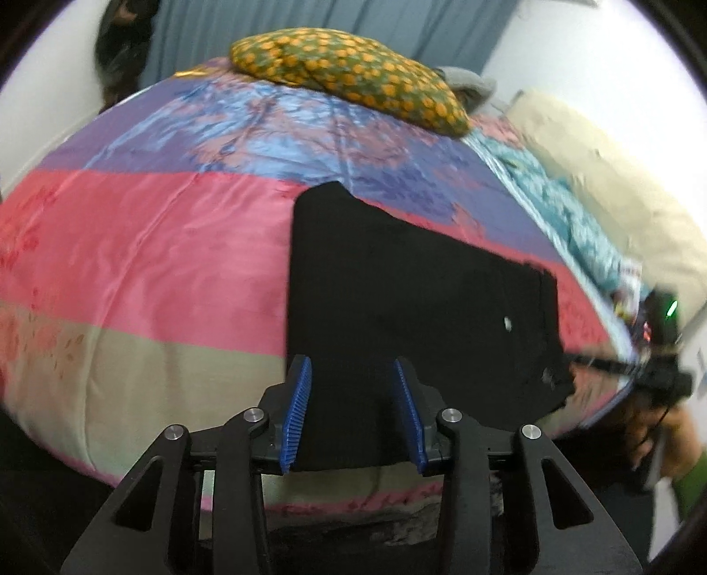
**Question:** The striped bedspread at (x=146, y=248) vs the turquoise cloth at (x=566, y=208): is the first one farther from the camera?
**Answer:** no

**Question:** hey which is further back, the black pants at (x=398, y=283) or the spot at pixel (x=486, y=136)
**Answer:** the spot at pixel (x=486, y=136)

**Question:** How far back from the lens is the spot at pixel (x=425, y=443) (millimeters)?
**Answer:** 66 millimeters

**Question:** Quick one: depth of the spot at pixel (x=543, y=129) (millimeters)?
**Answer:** 1034 millimeters

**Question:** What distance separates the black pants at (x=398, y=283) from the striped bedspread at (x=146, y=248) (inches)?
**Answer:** 9.1 inches

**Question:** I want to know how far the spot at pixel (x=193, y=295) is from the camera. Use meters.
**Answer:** 0.191 meters

